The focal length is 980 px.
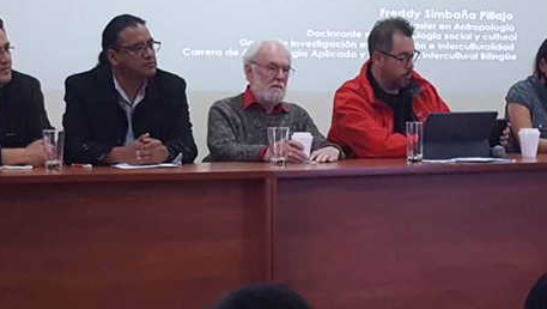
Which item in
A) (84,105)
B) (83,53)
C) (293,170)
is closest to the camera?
(293,170)

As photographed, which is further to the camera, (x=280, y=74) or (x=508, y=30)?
(x=508, y=30)

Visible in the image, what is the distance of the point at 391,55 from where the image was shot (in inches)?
153

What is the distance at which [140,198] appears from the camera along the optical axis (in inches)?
123

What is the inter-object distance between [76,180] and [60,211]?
4.7 inches

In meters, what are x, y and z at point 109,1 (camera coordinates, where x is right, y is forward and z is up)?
(-0.78, 4.58, 0.72)

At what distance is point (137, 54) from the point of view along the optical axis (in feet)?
12.2

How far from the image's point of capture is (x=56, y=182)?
3.03 meters

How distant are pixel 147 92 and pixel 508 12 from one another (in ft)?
7.56

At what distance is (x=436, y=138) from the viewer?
3497 mm

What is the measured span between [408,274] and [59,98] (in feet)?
6.65

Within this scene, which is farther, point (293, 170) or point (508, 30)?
point (508, 30)

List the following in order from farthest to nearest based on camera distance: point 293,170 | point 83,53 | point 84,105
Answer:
1. point 83,53
2. point 84,105
3. point 293,170

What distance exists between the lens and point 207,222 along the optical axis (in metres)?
3.18

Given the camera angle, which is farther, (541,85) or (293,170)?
(541,85)

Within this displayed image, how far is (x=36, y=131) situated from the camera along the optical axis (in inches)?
150

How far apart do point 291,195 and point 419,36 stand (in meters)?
2.12

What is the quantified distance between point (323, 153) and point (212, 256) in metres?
0.63

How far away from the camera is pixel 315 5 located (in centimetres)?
489

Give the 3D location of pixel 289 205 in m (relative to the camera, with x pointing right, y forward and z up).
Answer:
(0.05, 3.24, -0.17)

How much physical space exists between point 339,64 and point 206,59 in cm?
69

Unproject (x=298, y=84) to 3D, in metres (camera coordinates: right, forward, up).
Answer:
(0.13, 4.92, 0.35)

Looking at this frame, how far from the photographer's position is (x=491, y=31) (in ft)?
17.1
